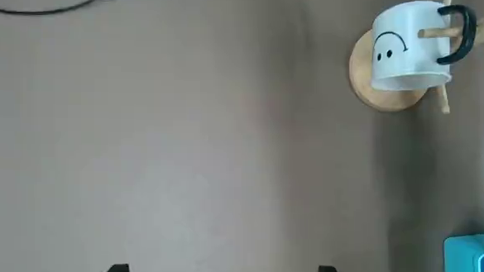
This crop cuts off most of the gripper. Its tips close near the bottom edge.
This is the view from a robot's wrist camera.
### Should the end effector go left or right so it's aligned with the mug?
right

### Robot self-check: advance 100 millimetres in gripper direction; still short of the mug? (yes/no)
yes

